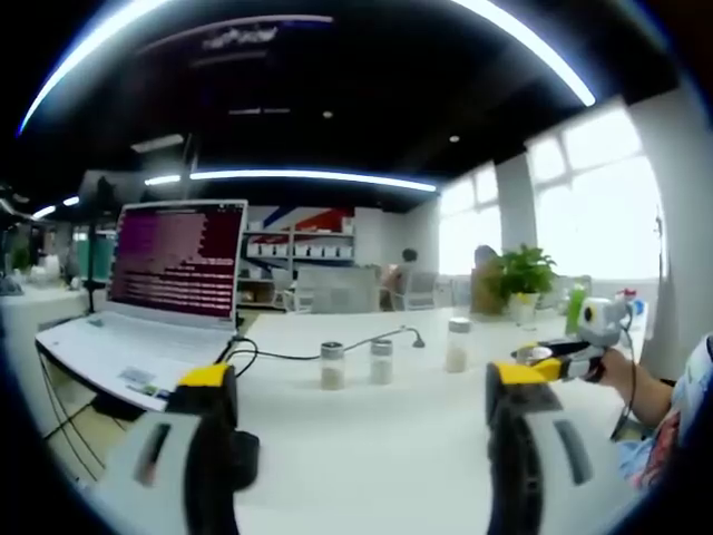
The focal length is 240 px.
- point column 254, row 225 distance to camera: 190 in
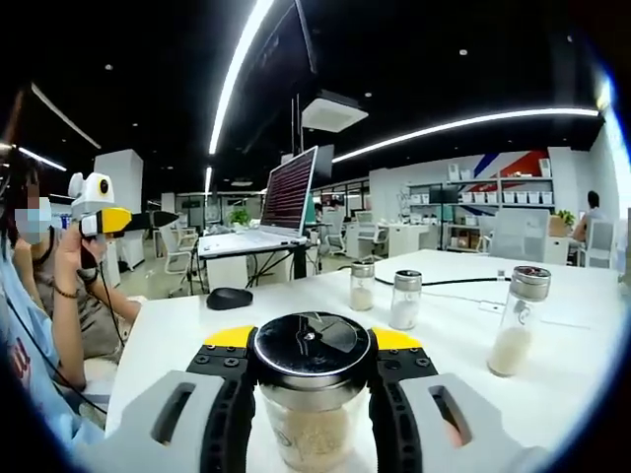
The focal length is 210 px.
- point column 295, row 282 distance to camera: 22 in
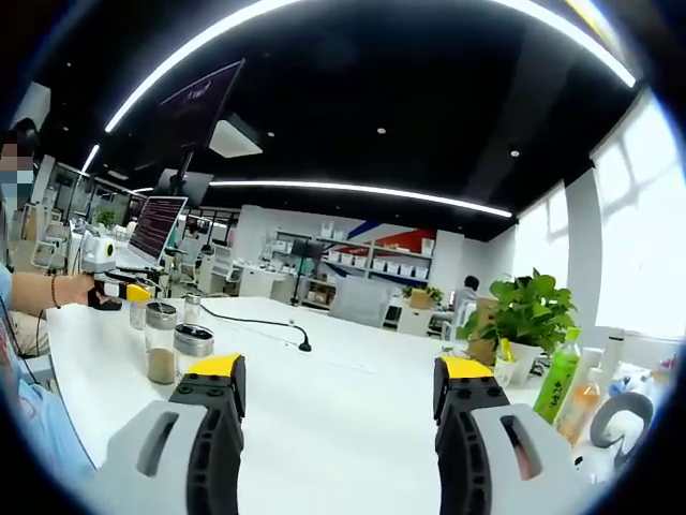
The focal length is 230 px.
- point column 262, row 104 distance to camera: 83 in
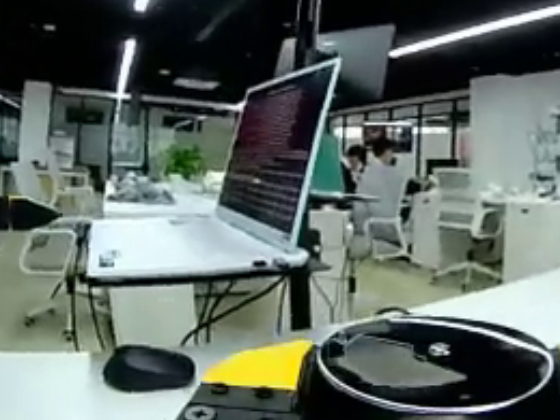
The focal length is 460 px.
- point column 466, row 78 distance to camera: 196 in
